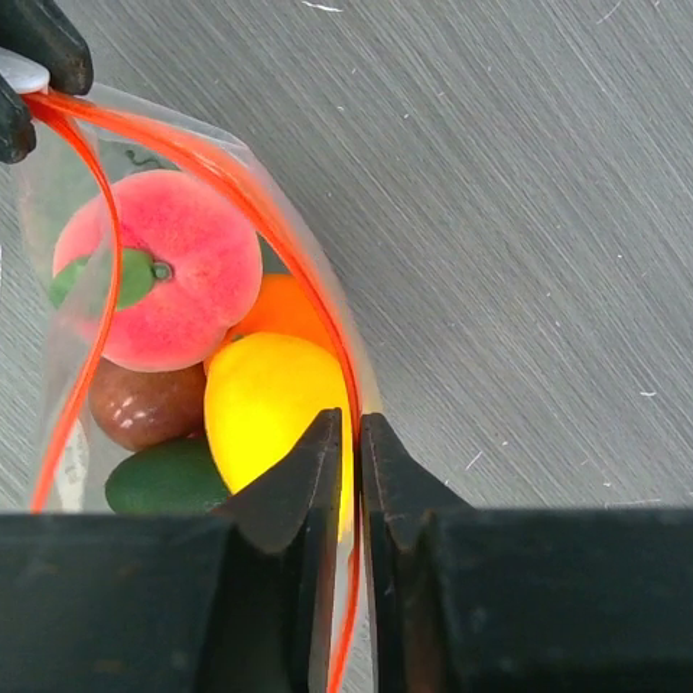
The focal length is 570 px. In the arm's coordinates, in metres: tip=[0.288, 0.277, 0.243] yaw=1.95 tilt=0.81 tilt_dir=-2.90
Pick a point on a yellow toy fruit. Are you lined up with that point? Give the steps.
Yellow toy fruit: at (270, 381)
Spot straight below the gripper: (331, 392)
Error right in the picture: about -0.021 m
Error up in the picture: about 0.003 m
Picture right, in the arm's axes = (cos(yaw), sin(yaw)) = (cos(1.95), sin(1.95)) = (-0.370, 0.929)
Picture up, in the arm's axes = (-sin(yaw), cos(yaw)) = (-0.929, -0.370)
Move = error right * picture right + error up * picture up = -0.021 * (-0.370, 0.929) + 0.003 * (-0.929, -0.370) = (0.005, -0.021) m
Goal = tip + move = (0.288, 0.277) + (0.005, -0.021) = (0.293, 0.256) m
Distance to move = sqrt(0.005^2 + (-0.021)^2) = 0.022 m
Lined up (within 0.02 m)? 0.022 >= 0.02, so no
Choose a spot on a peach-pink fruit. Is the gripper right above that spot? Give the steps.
Peach-pink fruit: at (178, 220)
Spot straight below the gripper: (331, 392)
Error right in the picture: about -0.055 m
Error up in the picture: about 0.062 m
Picture right, in the arm's axes = (cos(yaw), sin(yaw)) = (cos(1.95), sin(1.95)) = (-0.370, 0.929)
Picture up, in the arm's axes = (-sin(yaw), cos(yaw)) = (-0.929, -0.370)
Move = error right * picture right + error up * picture up = -0.055 * (-0.370, 0.929) + 0.062 * (-0.929, -0.370) = (-0.037, -0.074) m
Goal = tip + move = (0.288, 0.277) + (-0.037, -0.074) = (0.251, 0.203) m
Distance to move = sqrt((-0.037)^2 + (-0.074)^2) = 0.083 m
Lined up (within 0.02 m)? 0.083 >= 0.02, so no
